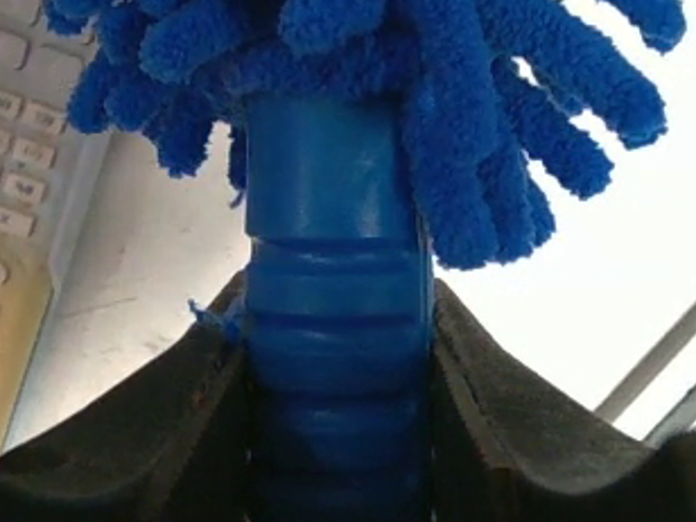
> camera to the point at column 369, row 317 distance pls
5 inches
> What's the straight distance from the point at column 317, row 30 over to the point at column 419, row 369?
2 inches
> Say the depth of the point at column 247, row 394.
4 inches
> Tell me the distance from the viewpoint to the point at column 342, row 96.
4 inches
